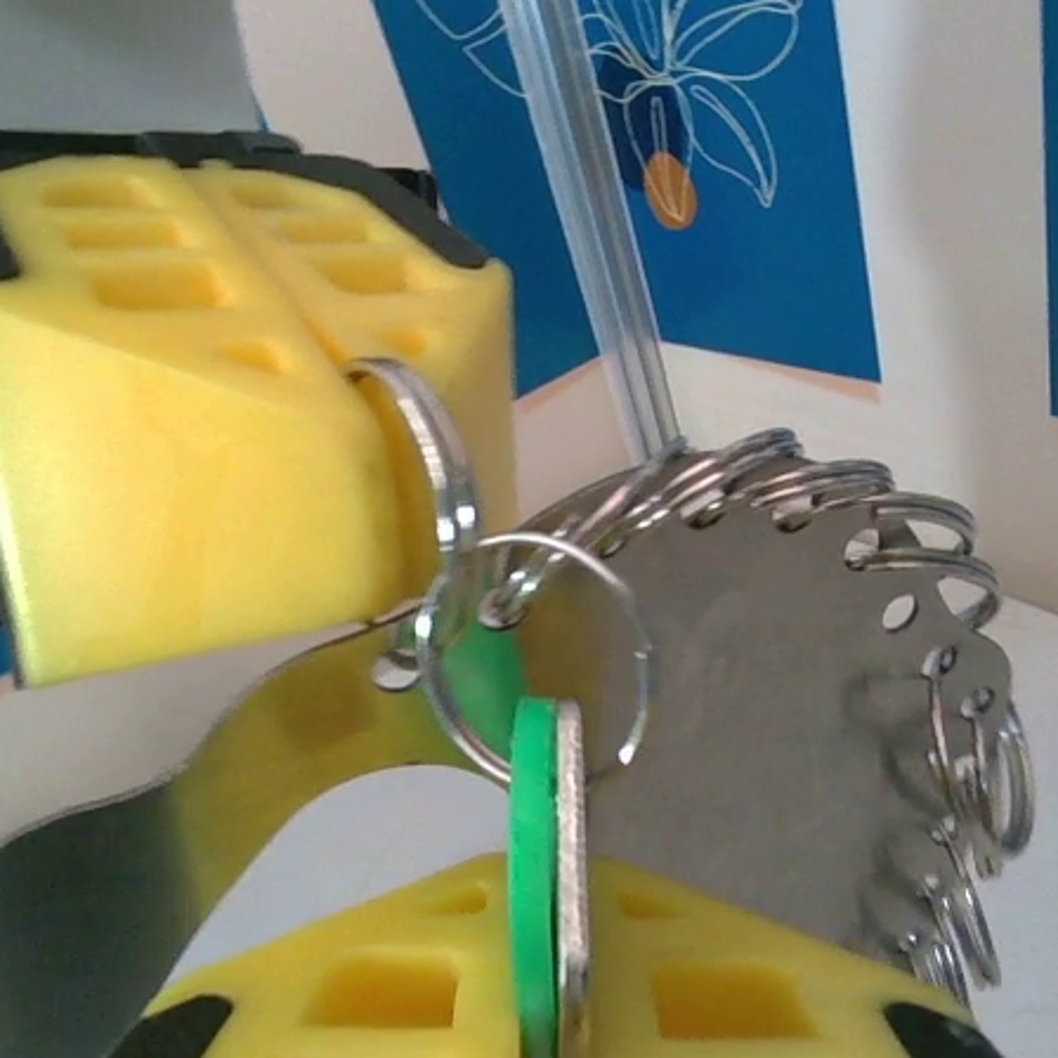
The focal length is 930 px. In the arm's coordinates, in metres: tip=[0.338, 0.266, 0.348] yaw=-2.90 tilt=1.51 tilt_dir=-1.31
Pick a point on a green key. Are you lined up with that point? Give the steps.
Green key: at (544, 853)
Going straight down, the gripper lands at: (556, 898)
Gap right in the picture ≈ 0.007 m
Gap up in the picture ≈ -0.021 m, ignoring height (the point only appears above the landing spot because of the viewpoint)
Picture right, in the arm's axes = (cos(yaw), sin(yaw)) = (cos(-2.90), sin(-2.90)) = (-0.971, -0.239)
Picture up, in the arm's axes = (-sin(yaw), cos(yaw)) = (0.239, -0.971)
Move = gap right × picture right + gap up × picture up = 0.007 × (-0.971, -0.239) + (-0.021) × (0.239, -0.971) = (-0.012, 0.019) m
New position = tip + move = (0.338, 0.266) + (-0.012, 0.019) = (0.326, 0.285) m
Length of the move = √((-0.012)² + 0.019²) = 0.022 m
Lined up (within 0.02 m)? 0.022 ≥ 0.02, so no
